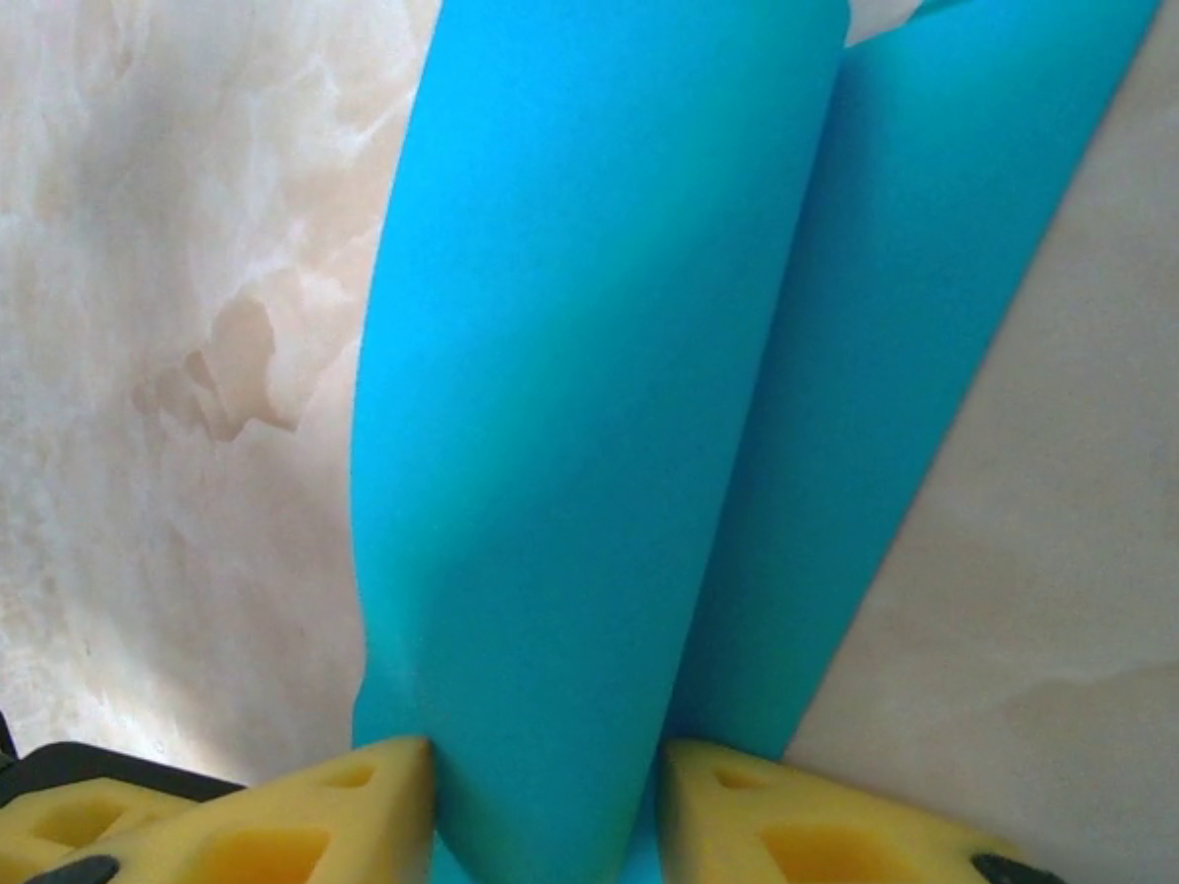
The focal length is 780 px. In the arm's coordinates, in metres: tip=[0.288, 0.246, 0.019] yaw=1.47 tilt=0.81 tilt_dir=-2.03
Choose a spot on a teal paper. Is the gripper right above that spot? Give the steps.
Teal paper: pixel (610, 157)
Going straight down, the gripper lands at: (551, 777)
Offset right in the image ≈ 0.011 m
Offset up in the image ≈ 0.068 m
Image right, in the arm's axes = (cos(yaw), sin(yaw)) = (cos(1.47), sin(1.47)) = (0.101, 0.995)
Image up, in the arm's axes = (-sin(yaw), cos(yaw)) = (-0.995, 0.101)
Move = offset right × image right + offset up × image up = 0.011 × (0.101, 0.995) + 0.068 × (-0.995, 0.101) = (-0.067, 0.018) m
New position = tip + move = (0.288, 0.246) + (-0.067, 0.018) = (0.221, 0.264) m
Distance to move = √((-0.067)² + 0.018²) = 0.069 m
Lined up (within 0.02 m)? 0.069 ≥ 0.02, so no
